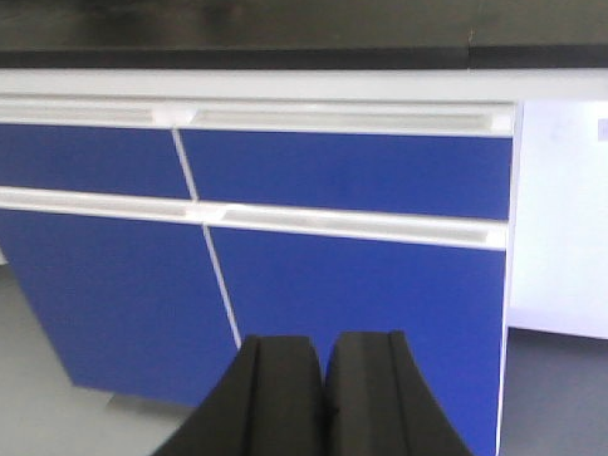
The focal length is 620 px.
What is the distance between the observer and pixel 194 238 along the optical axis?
0.864 metres

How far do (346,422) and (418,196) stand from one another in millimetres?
632

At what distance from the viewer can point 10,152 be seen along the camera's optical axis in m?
0.877

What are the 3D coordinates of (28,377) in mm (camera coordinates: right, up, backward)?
(-592, -322, -1372)

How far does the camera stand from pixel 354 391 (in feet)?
0.320

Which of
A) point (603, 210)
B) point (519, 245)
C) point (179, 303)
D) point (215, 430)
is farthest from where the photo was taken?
point (519, 245)

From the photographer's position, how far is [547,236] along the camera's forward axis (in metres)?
1.095

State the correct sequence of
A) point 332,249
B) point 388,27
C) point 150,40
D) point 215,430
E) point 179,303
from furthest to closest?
point 179,303, point 332,249, point 150,40, point 388,27, point 215,430

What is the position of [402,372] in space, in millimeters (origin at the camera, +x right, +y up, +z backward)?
(16, -24, -104)

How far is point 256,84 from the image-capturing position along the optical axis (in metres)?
0.668

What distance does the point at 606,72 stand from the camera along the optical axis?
54.0cm

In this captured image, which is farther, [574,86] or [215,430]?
[574,86]

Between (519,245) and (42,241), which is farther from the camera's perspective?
(519,245)

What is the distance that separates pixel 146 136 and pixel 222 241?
0.174 meters

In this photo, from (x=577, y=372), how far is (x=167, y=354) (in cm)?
75.4

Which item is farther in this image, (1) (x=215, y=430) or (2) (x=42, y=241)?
(2) (x=42, y=241)

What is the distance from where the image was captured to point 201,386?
109.0cm

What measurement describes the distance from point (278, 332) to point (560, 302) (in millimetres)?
578

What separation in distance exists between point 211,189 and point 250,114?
13.3 cm

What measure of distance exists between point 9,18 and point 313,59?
0.474 meters

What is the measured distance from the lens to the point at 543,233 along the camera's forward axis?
109.3 cm

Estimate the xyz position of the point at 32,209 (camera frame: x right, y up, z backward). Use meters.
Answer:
(-0.401, 0.028, -0.937)

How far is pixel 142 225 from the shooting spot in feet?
2.897
